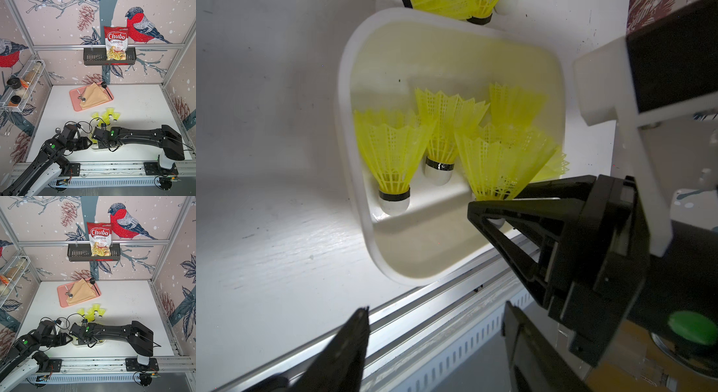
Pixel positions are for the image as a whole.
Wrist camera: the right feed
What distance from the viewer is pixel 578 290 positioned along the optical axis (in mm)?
117

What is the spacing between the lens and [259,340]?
0.143 metres

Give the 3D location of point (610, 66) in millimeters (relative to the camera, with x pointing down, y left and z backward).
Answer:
(-56, -70, -105)

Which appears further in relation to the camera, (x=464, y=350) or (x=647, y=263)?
(x=464, y=350)

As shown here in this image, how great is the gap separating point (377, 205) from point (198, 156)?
10.9cm

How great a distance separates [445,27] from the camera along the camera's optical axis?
0.134m

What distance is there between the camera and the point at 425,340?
0.250 m

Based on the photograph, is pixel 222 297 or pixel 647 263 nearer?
pixel 647 263

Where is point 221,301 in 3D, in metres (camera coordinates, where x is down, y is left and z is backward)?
(0.062, 0.148, -0.126)

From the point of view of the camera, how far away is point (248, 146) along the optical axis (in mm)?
124

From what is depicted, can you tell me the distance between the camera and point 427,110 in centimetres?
19.5

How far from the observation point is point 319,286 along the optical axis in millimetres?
164

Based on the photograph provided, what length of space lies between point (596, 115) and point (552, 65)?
0.148m

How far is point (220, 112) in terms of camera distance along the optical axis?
0.374 feet

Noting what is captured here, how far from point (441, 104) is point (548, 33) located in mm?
247

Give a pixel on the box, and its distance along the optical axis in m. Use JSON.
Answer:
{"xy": [346, 101], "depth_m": 0.103}

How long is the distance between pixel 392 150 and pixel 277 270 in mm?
112

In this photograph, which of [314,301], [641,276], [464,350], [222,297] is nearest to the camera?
[641,276]
